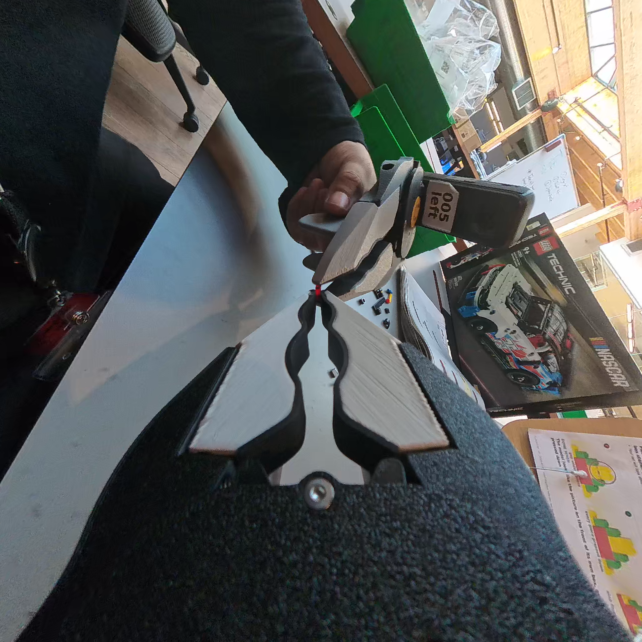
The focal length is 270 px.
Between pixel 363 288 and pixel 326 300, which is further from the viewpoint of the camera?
pixel 363 288

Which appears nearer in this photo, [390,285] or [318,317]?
[318,317]

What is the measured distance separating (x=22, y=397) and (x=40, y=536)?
6.6cm

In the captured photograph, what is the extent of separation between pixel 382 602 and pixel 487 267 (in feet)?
2.666

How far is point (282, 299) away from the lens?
0.884 feet

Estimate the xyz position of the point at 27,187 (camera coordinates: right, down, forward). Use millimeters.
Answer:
(-156, -71, 144)

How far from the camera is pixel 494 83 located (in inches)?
22.59

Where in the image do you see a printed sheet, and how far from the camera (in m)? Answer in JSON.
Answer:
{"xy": [590, 504], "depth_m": 0.388}

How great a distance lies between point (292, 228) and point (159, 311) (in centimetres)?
12.7

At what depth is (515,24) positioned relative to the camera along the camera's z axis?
456.6cm

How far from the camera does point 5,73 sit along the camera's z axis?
12.0 centimetres

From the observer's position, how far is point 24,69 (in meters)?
0.126

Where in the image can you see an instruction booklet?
(424, 330)

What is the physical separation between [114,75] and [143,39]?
1.149 meters

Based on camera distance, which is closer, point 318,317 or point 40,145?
point 40,145

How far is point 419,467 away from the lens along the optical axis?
0.060m

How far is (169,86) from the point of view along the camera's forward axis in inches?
46.62

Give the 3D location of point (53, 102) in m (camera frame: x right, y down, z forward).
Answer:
(-0.142, -0.116, 0.143)

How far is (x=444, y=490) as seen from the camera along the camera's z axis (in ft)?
0.183
